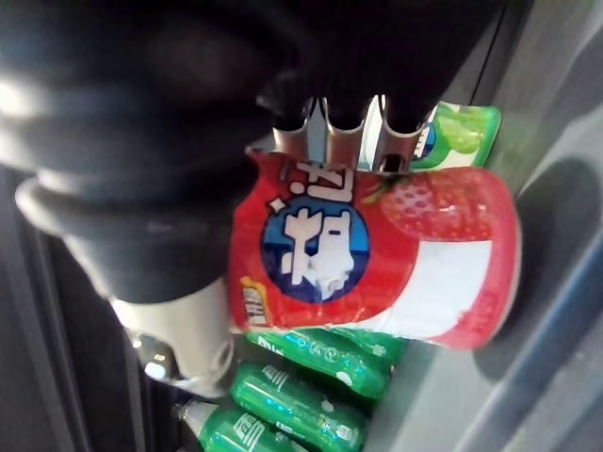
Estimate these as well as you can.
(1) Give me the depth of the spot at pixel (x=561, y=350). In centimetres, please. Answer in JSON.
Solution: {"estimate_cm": 7.2}
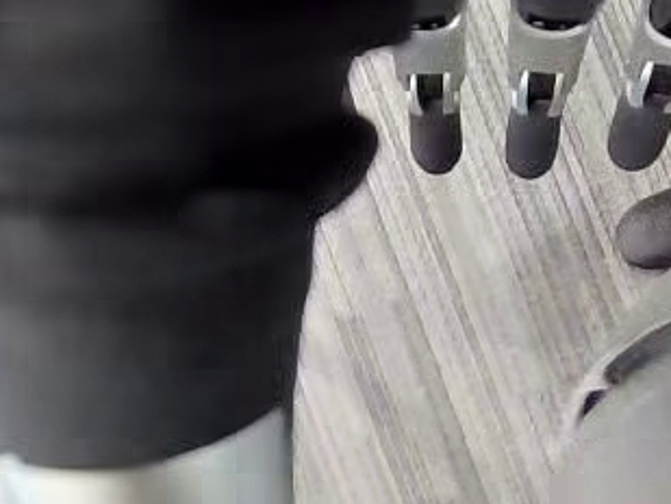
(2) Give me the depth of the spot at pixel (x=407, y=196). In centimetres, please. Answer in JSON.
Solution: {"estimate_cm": 67.1}
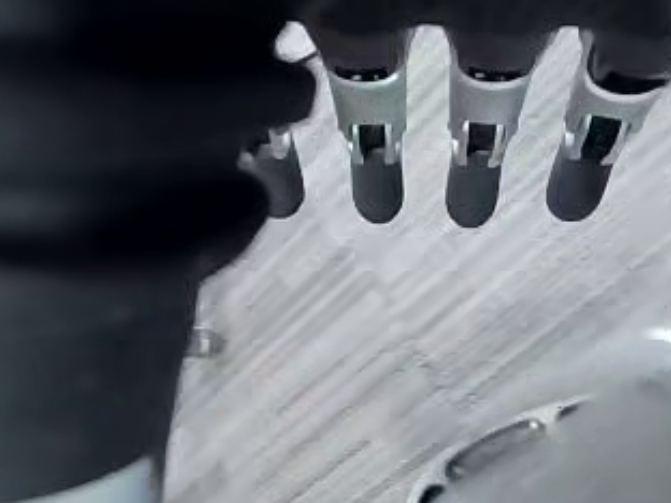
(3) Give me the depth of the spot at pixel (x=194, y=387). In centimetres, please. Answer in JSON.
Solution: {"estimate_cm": 80.4}
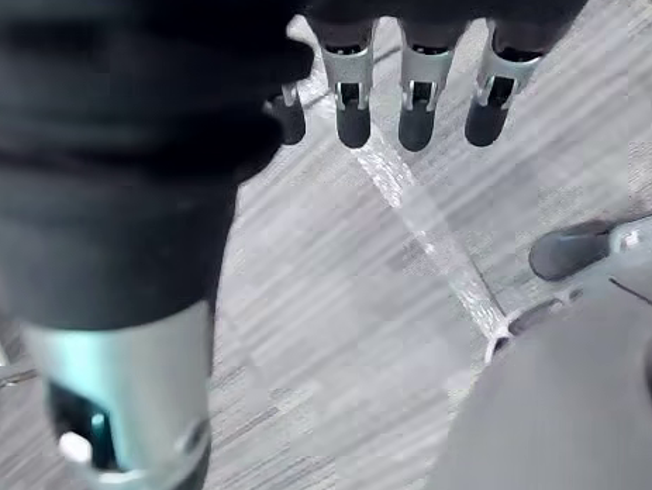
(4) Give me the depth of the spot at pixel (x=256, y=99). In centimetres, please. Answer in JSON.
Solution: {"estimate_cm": 6.0}
